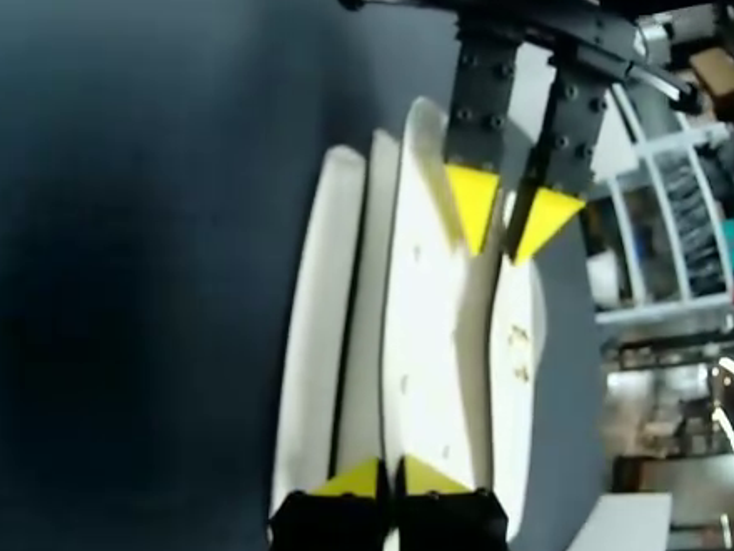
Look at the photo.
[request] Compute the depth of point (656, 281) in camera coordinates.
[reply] 2053 mm
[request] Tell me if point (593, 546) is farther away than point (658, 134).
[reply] No
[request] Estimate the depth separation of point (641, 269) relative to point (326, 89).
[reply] 1925 mm
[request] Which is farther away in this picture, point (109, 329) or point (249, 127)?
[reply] Point (249, 127)
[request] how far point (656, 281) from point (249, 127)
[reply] 2941 mm
